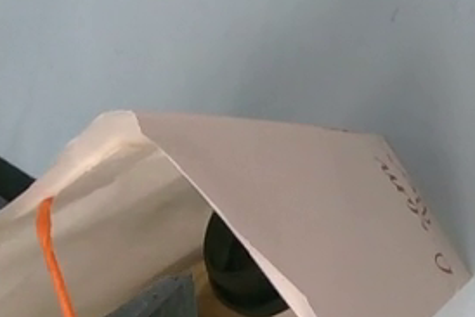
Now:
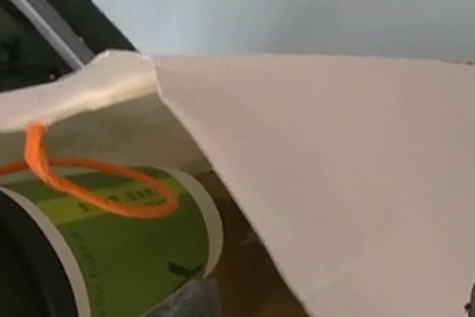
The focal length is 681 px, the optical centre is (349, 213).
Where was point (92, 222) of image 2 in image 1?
moved
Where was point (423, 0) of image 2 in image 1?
[303, 105]
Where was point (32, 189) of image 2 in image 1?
moved
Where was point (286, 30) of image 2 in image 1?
hidden
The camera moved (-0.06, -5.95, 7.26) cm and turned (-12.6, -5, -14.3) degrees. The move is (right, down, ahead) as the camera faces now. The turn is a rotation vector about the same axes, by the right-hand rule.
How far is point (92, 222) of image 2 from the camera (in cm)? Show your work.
In image 1: it moved, so can't triangulate
Estimated depth ≈ 24.8 cm
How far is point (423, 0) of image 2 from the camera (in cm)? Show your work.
In image 1: (303, 105)
Lens distortion: small
Without the rotation = (303, 105) rotated by (12.6, 5, 14.3) degrees = (410, -56)
Disparity in y = -56 - 0 = -56 px
Pixels from centre = -56 - 213 = -269 px
Depth = (focal length * move down - pixels from centre * move ahead) / disparity = (681 * (-5.95) - (-269) * 7.26) / (-56) = (-4051.95 - (-1952.94)) / (-56) = -2099.01 / (-56) = 37.5 cm
